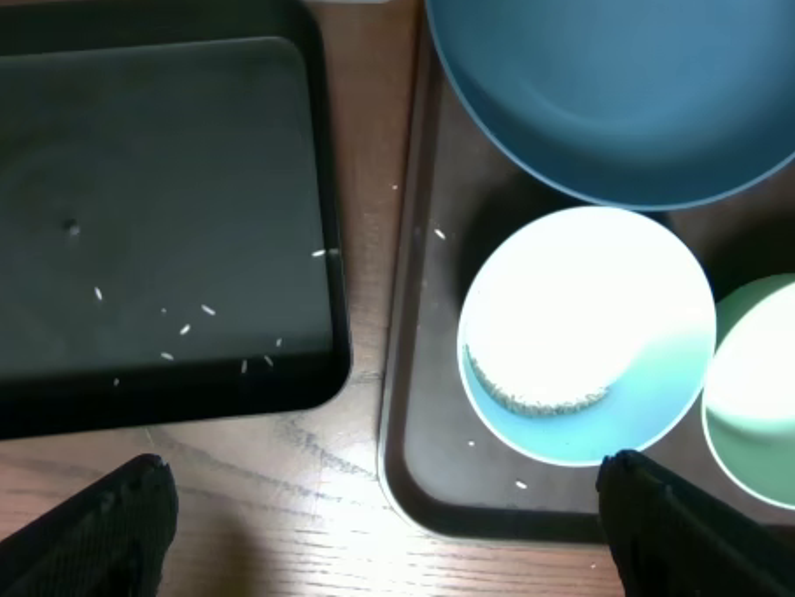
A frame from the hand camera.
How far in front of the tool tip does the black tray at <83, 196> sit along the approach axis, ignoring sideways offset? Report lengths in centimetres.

About 20.1 centimeters

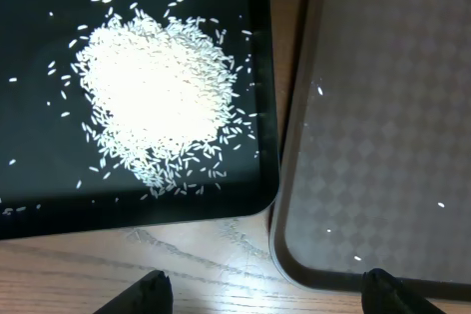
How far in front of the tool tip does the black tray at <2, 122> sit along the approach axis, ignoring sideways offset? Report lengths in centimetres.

About 15.5 centimeters

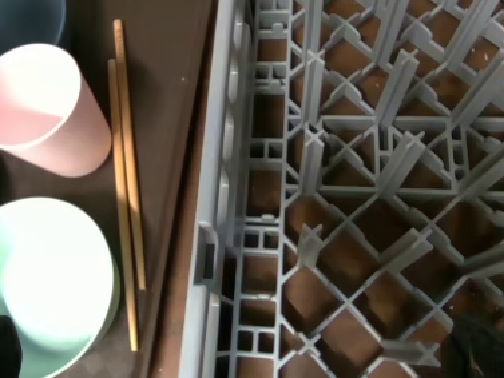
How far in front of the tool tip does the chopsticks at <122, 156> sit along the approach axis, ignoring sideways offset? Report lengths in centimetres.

About 25.1 centimeters

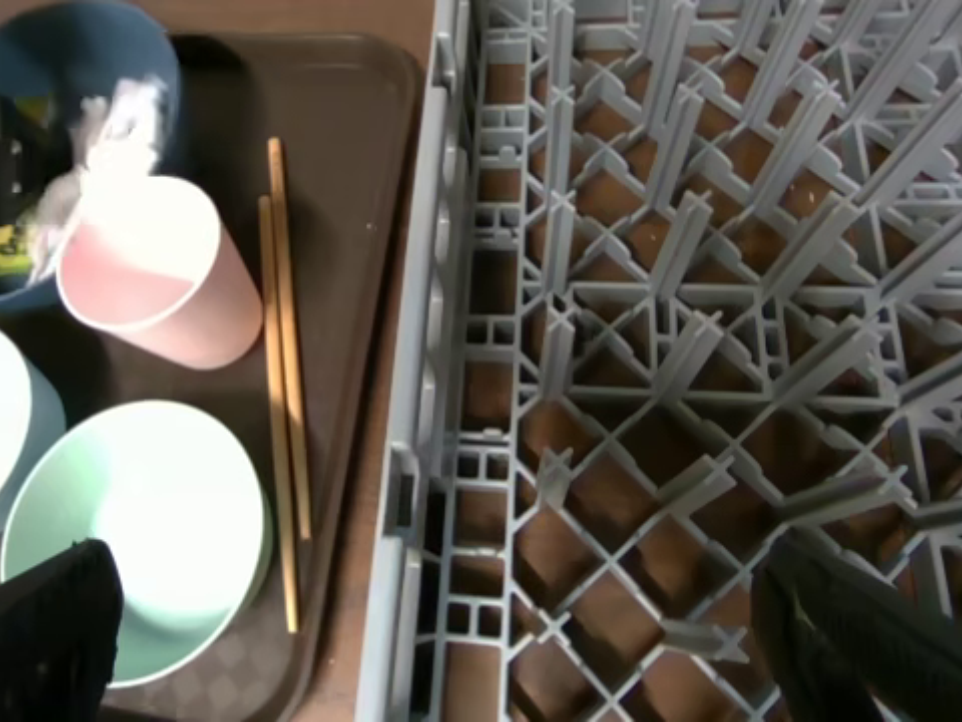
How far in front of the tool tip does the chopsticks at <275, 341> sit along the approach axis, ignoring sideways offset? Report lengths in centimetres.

About 24.6 centimeters

